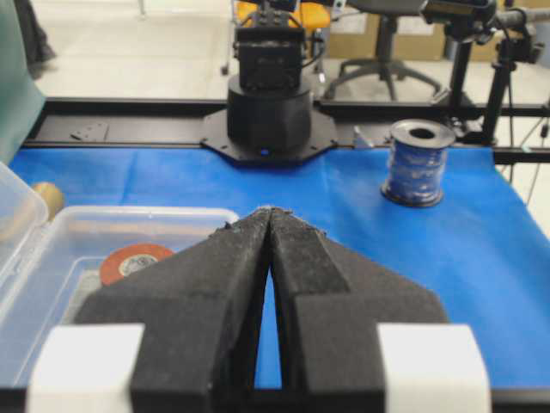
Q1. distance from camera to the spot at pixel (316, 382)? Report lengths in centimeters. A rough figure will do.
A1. 8 cm from the camera.

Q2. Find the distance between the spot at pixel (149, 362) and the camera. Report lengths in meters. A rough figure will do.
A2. The camera is 0.08 m from the spot at pixel (149, 362).

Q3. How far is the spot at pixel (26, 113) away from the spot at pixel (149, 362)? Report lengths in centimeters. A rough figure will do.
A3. approx 79 cm

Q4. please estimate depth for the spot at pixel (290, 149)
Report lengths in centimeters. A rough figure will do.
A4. 77 cm or so.

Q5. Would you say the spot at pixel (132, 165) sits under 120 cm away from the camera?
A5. yes

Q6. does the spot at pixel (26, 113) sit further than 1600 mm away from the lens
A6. no

